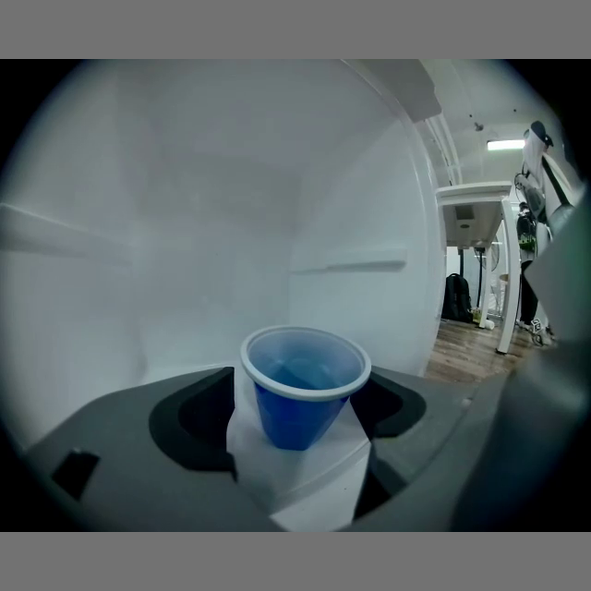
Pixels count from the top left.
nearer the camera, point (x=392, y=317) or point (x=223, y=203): point (x=392, y=317)
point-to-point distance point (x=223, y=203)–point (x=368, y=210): 15.2 cm
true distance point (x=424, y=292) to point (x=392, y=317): 2.8 cm
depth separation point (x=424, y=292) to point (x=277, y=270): 10.5 cm
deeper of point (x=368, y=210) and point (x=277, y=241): point (x=277, y=241)
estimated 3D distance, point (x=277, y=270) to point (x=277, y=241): 3.7 cm
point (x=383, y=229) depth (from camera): 9.0 cm
